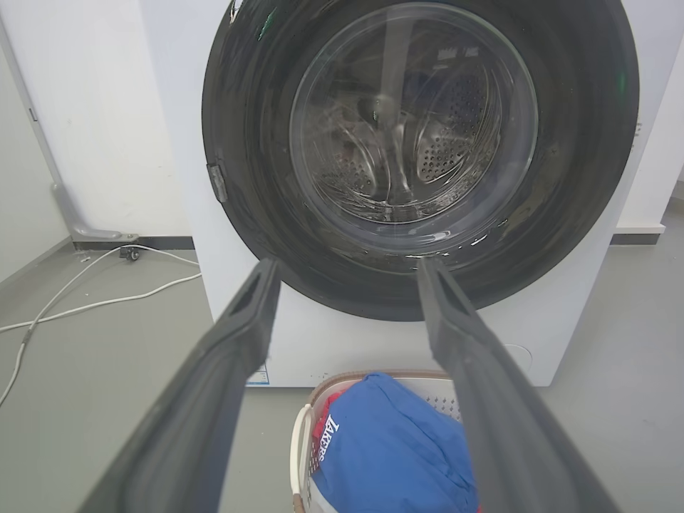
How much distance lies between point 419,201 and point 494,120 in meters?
0.146

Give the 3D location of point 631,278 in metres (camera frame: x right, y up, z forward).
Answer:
(0.849, -0.065, 0.975)

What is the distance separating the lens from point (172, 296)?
998 mm

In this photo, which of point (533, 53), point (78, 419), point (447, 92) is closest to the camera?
point (533, 53)

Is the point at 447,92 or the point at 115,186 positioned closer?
the point at 447,92

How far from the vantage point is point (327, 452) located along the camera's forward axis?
469 mm

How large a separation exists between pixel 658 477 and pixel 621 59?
0.633 metres

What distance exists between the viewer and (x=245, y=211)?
0.450 meters

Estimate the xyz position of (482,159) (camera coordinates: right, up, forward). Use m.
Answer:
(0.194, 0.134, 0.471)

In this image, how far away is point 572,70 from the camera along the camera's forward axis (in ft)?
1.144

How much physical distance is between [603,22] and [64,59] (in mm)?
1207

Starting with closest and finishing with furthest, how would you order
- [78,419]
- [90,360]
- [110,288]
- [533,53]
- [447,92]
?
[533,53] → [447,92] → [78,419] → [90,360] → [110,288]

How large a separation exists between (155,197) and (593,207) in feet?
3.806

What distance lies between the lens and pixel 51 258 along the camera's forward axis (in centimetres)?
117.9

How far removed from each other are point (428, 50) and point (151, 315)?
89.7cm

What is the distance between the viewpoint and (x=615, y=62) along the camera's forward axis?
1.081ft

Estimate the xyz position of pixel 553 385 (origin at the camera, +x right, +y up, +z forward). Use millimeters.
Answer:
(427, -261, 688)

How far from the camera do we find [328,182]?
1.619 feet

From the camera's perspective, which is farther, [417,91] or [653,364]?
[653,364]

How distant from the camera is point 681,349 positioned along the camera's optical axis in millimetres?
741

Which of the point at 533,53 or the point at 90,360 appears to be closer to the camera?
the point at 533,53

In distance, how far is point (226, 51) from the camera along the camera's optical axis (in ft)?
1.186

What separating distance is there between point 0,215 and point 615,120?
4.423ft
